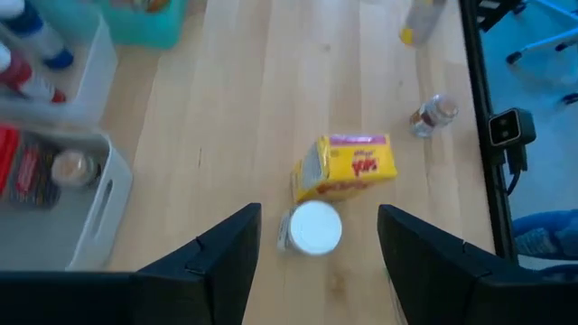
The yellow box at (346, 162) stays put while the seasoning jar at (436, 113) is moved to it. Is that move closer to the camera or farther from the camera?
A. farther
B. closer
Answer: B
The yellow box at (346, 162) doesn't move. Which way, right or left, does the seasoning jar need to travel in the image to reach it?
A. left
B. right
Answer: A
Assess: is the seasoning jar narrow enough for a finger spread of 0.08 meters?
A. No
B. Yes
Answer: B
